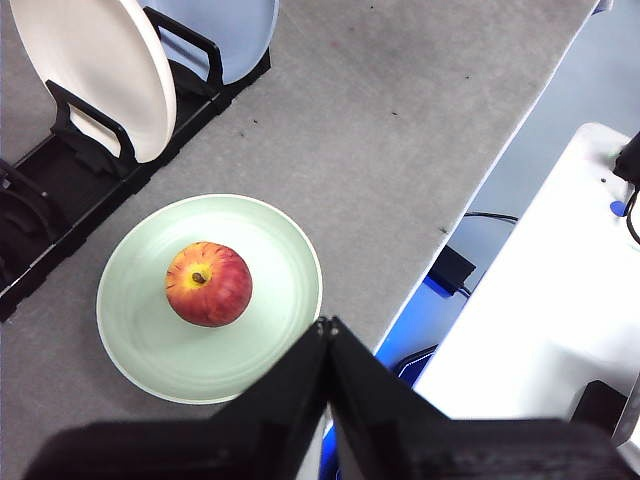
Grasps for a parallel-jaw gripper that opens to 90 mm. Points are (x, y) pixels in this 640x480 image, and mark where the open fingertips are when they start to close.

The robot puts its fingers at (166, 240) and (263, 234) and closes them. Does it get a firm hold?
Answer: No

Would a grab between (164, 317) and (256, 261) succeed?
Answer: Yes

